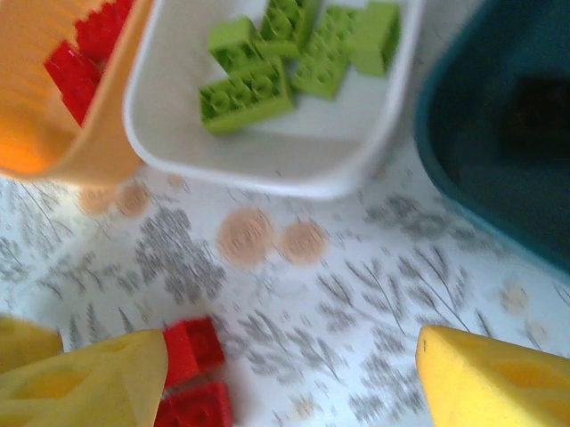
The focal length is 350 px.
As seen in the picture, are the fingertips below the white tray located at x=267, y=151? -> Yes.
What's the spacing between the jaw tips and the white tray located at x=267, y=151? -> Something like 170 mm.
